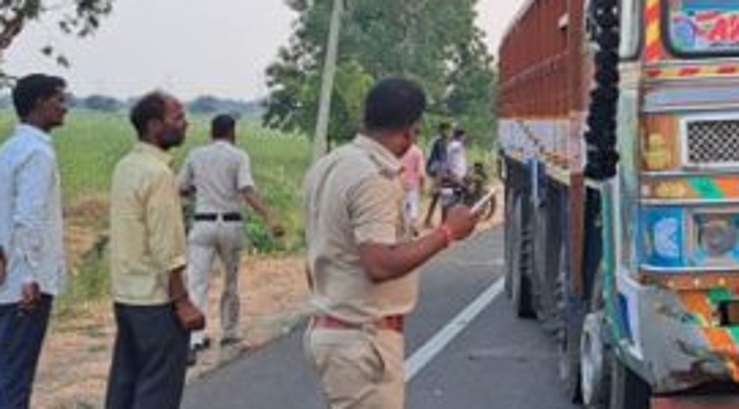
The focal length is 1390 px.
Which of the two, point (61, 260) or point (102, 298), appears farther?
point (102, 298)

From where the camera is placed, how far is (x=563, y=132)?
795 centimetres

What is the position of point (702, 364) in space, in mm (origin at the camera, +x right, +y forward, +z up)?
(1221, 5107, -585)

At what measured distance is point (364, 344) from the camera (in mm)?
4463

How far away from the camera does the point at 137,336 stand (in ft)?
21.2

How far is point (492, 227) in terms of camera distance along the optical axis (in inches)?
1005

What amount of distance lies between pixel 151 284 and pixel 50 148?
2.64 ft

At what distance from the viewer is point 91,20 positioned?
18.8 metres

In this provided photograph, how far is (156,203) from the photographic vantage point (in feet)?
21.0

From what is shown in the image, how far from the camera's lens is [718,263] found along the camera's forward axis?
5039 mm

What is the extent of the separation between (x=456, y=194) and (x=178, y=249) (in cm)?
1047

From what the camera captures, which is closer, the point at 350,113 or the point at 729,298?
the point at 729,298

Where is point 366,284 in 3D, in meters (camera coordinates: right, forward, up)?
(-0.01, 4.47, -0.25)

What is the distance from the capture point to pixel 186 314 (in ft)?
20.9

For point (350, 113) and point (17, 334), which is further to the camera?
point (350, 113)

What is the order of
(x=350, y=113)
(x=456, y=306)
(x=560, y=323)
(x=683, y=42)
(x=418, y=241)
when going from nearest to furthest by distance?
1. (x=418, y=241)
2. (x=683, y=42)
3. (x=560, y=323)
4. (x=456, y=306)
5. (x=350, y=113)

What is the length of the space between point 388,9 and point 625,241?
39.2m

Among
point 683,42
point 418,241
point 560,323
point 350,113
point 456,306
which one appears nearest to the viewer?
point 418,241

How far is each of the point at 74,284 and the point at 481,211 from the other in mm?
11496

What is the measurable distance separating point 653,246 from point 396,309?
3.69 ft

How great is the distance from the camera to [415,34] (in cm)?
4396

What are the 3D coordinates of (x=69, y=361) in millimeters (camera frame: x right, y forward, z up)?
(-2251, 10725, -1171)

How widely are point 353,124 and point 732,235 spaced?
2983 cm
